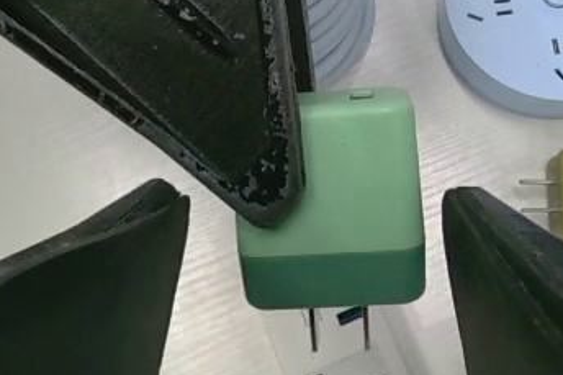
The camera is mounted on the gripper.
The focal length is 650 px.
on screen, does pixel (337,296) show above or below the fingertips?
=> Below.
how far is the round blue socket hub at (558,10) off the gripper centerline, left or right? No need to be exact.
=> 11 cm right.
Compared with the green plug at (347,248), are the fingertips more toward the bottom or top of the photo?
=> Top.
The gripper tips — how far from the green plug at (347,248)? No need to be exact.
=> Approximately 2 cm.
